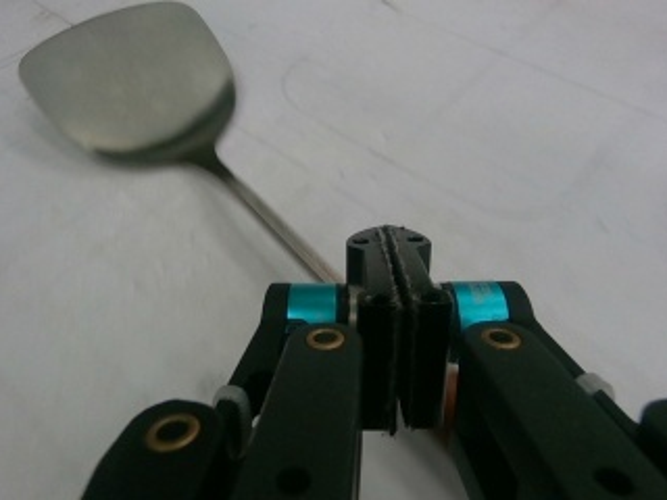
Could you estimate how far point (522, 307) is from the camera?
[A] 19.7 centimetres [B] 8.1 centimetres [C] 12.6 centimetres [D] 30.8 centimetres

B

Measure the straight-line distance from point (124, 338) to point (522, 307).
[A] 20.1 centimetres [B] 12.2 centimetres [C] 4.5 centimetres [D] 7.4 centimetres

B

what depth is point (267, 257) at
[A] 11.7 centimetres [B] 16.4 centimetres [C] 22.9 centimetres [D] 32.1 centimetres

B

